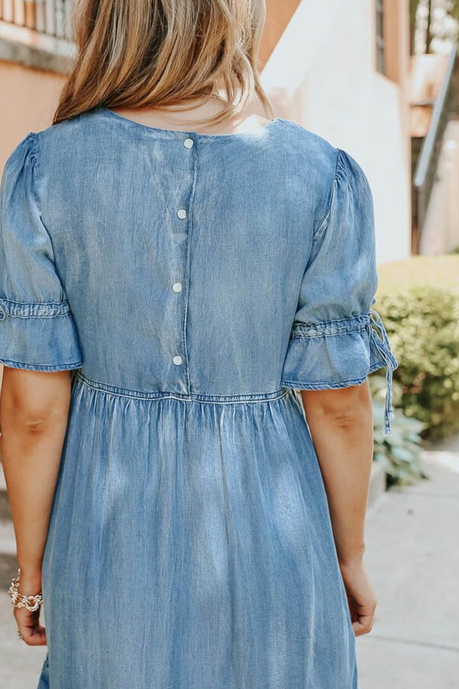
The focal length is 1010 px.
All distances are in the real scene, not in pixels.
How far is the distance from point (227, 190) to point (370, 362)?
41 cm

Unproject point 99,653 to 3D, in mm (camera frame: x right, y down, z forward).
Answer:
(-215, 511, 1648)

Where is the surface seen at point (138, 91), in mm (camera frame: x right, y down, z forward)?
(-148, -410, 1633)

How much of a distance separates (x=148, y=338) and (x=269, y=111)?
1.59ft

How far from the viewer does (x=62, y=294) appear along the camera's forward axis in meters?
1.67

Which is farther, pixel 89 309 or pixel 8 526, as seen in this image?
pixel 8 526

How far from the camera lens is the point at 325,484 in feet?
5.84

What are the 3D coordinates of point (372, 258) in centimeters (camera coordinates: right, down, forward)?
(25, -15, 174)

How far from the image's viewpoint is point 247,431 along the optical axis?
65.2 inches

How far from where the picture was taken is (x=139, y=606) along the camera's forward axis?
1619mm

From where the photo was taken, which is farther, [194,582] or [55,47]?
[55,47]

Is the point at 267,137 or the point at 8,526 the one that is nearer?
the point at 267,137

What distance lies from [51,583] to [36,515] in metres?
0.12

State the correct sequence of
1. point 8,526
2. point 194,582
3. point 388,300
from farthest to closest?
point 388,300 > point 8,526 > point 194,582

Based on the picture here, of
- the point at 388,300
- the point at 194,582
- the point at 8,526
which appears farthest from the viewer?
the point at 388,300

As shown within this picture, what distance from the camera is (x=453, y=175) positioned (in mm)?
12858

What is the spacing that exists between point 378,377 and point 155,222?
486 cm

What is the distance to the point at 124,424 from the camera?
1.66 meters

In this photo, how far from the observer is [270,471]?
1664 mm

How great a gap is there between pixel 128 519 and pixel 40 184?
0.57 m

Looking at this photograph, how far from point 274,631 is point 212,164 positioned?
769 mm

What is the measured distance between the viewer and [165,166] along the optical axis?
1.62m

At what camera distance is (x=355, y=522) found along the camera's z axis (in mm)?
1809
